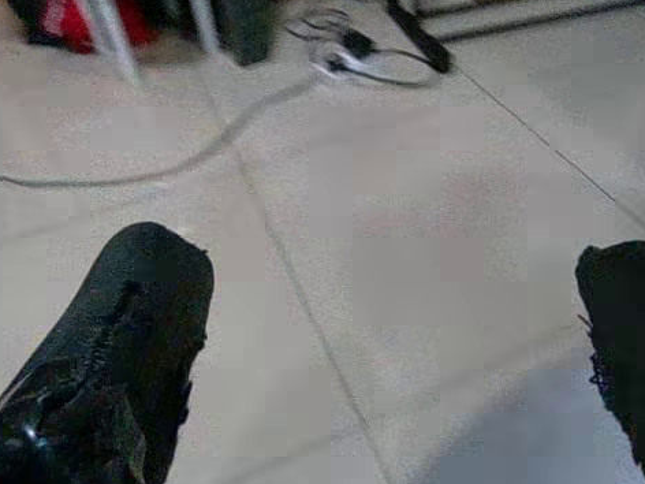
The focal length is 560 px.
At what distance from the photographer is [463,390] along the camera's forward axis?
0.720 metres

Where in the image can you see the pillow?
(558, 461)

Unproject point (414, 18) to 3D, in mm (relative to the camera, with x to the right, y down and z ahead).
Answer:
(219, -529, 1280)

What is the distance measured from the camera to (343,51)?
1.188 m

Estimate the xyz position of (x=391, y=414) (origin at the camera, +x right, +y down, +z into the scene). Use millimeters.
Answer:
(89, 219, 715)

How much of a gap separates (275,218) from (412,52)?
566mm

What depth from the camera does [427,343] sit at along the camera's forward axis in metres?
0.774

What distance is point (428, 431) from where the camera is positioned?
2.274 feet

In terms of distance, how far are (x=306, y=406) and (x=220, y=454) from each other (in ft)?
0.391

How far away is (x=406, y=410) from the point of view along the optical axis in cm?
71.6

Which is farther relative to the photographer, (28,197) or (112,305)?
(28,197)

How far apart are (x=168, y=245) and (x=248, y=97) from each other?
1.159 meters

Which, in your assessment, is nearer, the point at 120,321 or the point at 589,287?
the point at 120,321

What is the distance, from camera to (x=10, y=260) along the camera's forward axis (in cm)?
96.7

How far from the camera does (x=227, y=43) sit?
4.335ft

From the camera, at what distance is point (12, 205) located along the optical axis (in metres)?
1.056

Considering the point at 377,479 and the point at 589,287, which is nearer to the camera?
the point at 589,287

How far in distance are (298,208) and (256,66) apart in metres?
0.485
